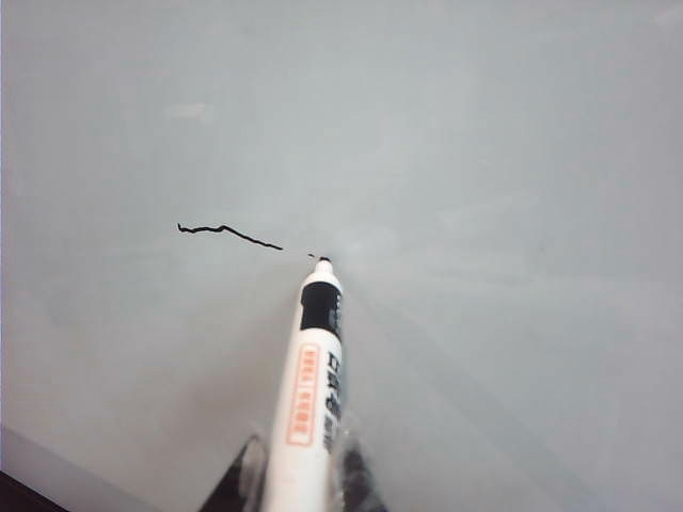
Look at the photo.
Camera distance of the point at 440,155? Reply in plain English. Roughly 6.1 inches from the viewpoint.
Of the two, the point at 622,360 and the point at 437,348, which is closest to the camera? Reply in plain English. The nearer one is the point at 622,360.
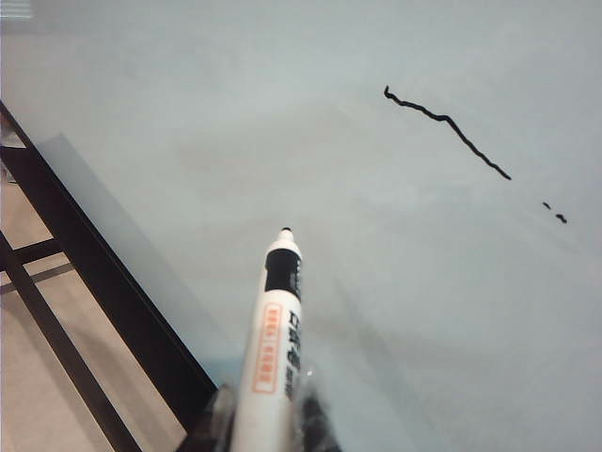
Camera distance of the point at 198,278? Reply in plain English. Roughly 12.4 inches from the viewpoint.
Of the two, the point at 134,157 and the point at 45,119, which is closest to the camera? Reply in plain English. The nearer one is the point at 134,157.
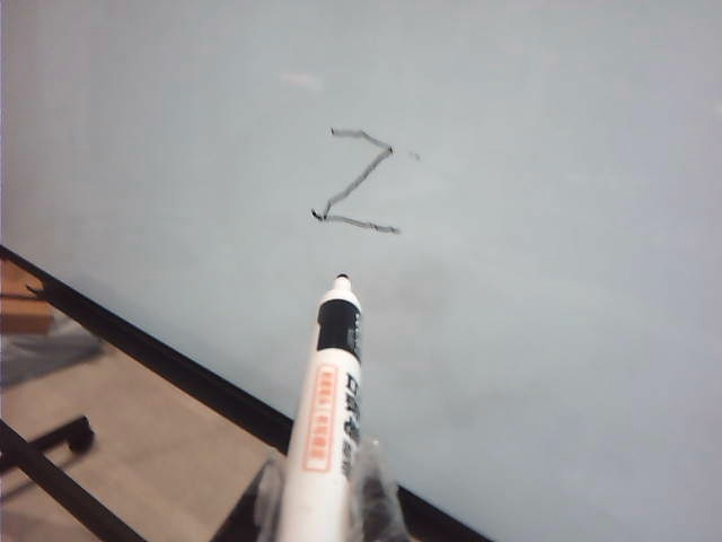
Camera distance of the point at 200,162? Reply in plain English. Roughly 18.8 inches from the viewpoint.
Of the two, the point at 203,197 and the point at 644,243, which is closest to the camera? Reply in plain English. The nearer one is the point at 644,243.
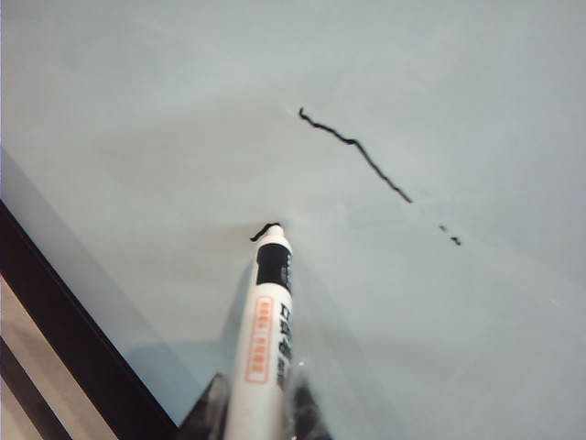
Camera distance of the point at 135,292? Reply in plain English. Roughly 11.8 inches from the viewpoint.
Of the two, the point at 155,359 and the point at 369,404, which is closest to the camera? Reply in plain English. The nearer one is the point at 369,404.
